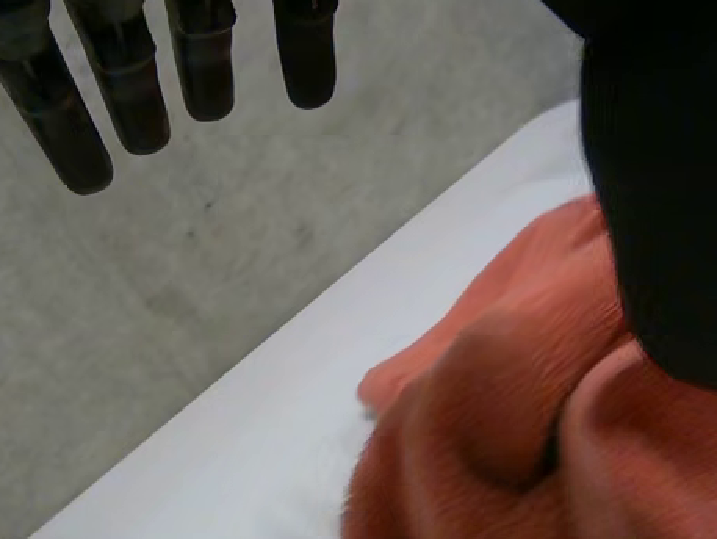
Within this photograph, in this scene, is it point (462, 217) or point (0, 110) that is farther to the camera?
point (462, 217)

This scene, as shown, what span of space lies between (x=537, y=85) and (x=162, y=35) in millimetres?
560

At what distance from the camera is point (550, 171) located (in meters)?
0.673

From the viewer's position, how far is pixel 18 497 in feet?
1.922

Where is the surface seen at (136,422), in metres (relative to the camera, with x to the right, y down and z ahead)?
(-0.243, 0.167, 0.649)

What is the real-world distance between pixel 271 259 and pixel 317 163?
0.134 metres

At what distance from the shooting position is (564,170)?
2.150ft

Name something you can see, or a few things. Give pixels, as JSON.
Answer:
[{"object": "orange towel", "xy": [569, 516]}]

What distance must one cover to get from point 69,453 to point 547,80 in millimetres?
836

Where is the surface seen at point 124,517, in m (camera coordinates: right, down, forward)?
(-0.201, 0.213, 0.501)

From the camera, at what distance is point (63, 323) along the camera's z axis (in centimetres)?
61.5

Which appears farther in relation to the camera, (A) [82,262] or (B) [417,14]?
(B) [417,14]

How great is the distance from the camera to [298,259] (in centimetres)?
75.3

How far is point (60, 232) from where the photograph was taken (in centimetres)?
61.7

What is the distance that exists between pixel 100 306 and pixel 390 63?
48.0 cm

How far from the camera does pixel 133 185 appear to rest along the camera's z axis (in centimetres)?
65.7

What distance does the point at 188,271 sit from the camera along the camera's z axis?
2.242ft

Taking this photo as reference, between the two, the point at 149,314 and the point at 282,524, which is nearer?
the point at 282,524
